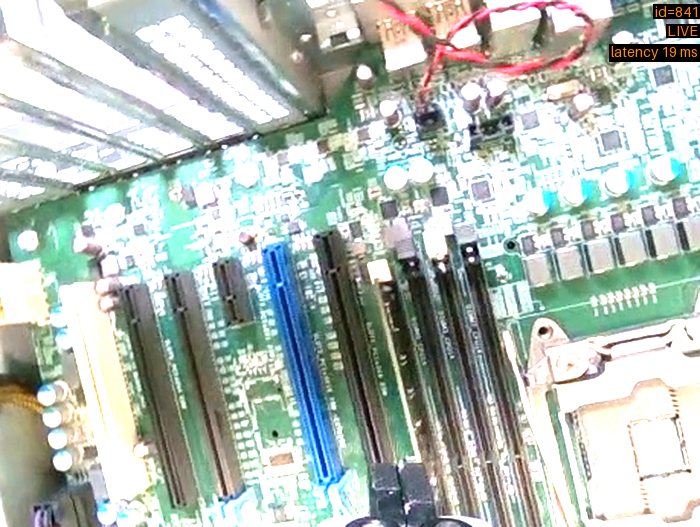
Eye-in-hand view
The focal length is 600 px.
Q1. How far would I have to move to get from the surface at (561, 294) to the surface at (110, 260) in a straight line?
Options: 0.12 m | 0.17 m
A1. 0.17 m

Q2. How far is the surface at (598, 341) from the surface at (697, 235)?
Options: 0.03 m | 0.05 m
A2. 0.05 m

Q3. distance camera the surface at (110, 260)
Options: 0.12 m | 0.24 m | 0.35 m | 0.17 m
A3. 0.24 m

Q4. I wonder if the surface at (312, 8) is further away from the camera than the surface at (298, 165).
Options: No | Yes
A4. No

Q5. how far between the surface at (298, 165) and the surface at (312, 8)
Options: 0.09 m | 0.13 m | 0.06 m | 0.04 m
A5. 0.06 m

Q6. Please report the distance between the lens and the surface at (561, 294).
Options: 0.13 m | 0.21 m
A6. 0.21 m

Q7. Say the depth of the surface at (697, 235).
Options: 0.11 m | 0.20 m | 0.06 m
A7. 0.20 m

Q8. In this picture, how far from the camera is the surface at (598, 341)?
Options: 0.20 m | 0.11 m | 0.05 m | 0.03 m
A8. 0.20 m

